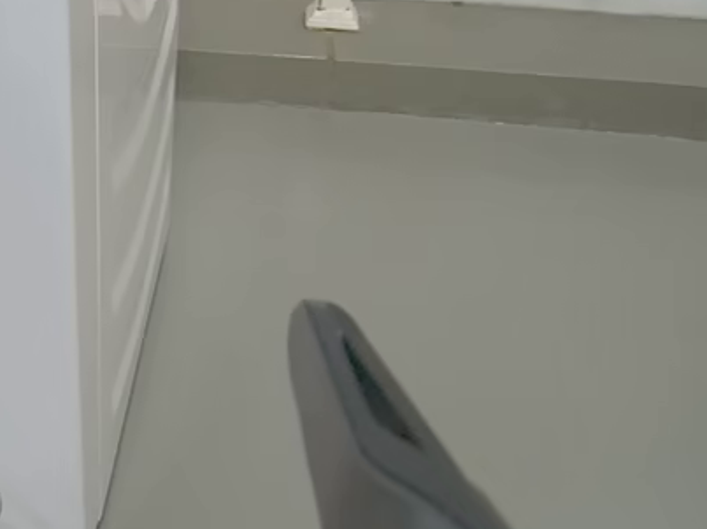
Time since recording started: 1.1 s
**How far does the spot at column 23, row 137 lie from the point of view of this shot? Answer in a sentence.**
That's 373 mm.

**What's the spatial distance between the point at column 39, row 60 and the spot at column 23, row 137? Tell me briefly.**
Roughly 39 mm in a straight line.

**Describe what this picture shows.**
A dark grey gripper tip points out over a plain grey floor, with a white panelled object on the left and a low wall edge at the back.

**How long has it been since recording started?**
1.1 seconds

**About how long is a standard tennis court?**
About 24 metres

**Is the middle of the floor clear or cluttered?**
The middle of the floor is clear.

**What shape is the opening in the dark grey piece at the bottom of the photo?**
A long, narrow slot

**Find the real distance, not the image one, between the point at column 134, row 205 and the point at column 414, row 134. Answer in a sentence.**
I'd say 670 mm.

